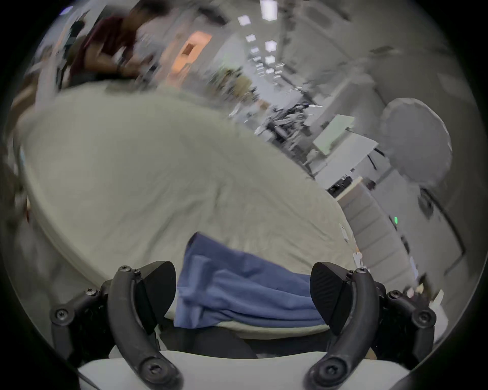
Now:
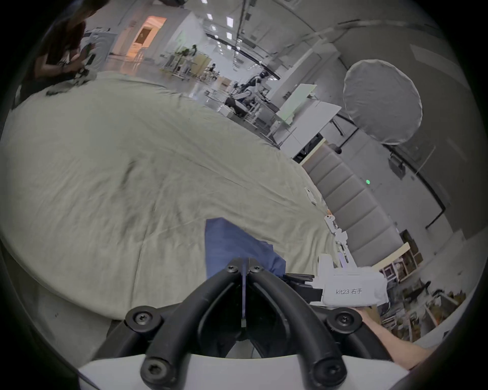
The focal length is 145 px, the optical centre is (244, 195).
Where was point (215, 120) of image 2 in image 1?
[269, 151]
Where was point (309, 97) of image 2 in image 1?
[347, 129]
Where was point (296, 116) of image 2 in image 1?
[333, 148]
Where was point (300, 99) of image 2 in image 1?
[339, 131]
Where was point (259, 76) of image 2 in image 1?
[302, 106]
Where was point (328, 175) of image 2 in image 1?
[361, 214]
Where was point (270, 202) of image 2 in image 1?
[315, 236]
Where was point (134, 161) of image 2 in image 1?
[217, 187]
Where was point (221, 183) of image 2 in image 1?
[282, 217]
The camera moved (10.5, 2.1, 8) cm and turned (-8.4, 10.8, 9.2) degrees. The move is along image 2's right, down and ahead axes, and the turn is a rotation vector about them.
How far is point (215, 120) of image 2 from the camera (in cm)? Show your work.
Same point in image 1: (269, 151)
Lens distortion: too large to triangulate
Depth ≈ 75.2 cm
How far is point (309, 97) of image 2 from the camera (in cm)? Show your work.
Same point in image 1: (347, 129)
Lens distortion: too large to triangulate
Depth ≈ 343.1 cm
